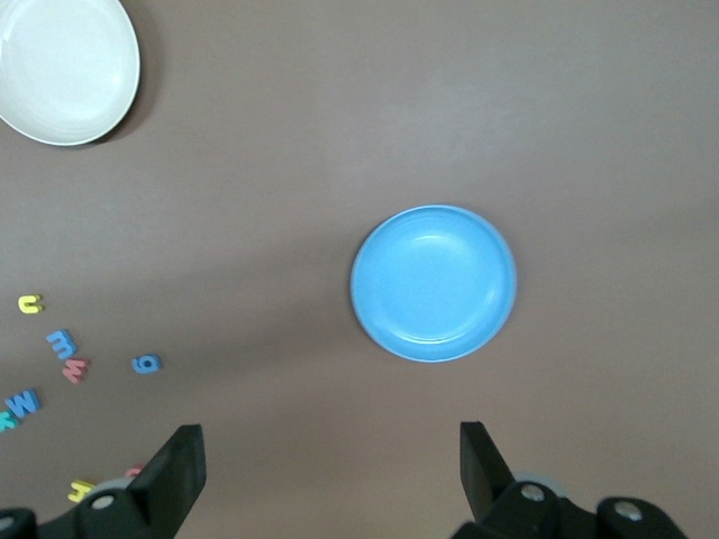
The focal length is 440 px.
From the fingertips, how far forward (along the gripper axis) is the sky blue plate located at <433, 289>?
About 39.0 centimeters
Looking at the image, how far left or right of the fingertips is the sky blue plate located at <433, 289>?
10.5 centimeters right
